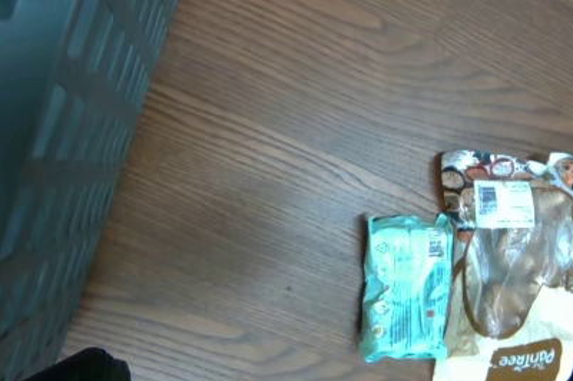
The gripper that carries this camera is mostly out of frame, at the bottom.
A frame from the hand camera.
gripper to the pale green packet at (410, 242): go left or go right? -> right
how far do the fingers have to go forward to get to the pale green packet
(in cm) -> 26.2 cm
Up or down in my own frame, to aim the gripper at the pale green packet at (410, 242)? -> down
